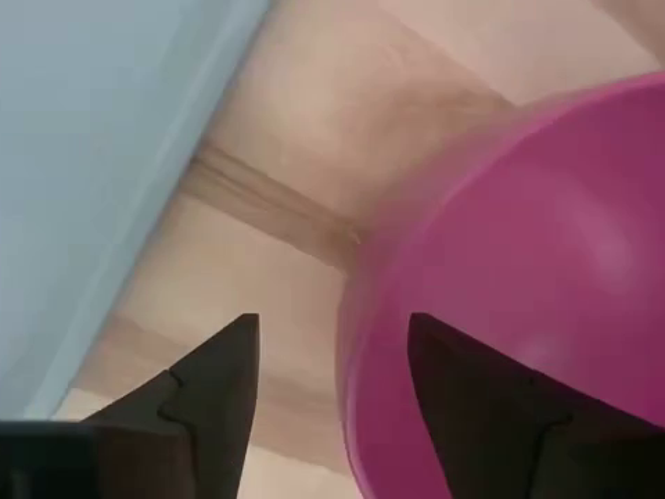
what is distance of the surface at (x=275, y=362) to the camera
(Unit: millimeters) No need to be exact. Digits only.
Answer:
190
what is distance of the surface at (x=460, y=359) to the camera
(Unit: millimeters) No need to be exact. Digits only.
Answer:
82
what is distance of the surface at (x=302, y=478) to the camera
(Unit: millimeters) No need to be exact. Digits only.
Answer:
216
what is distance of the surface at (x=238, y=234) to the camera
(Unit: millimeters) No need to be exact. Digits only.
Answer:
166
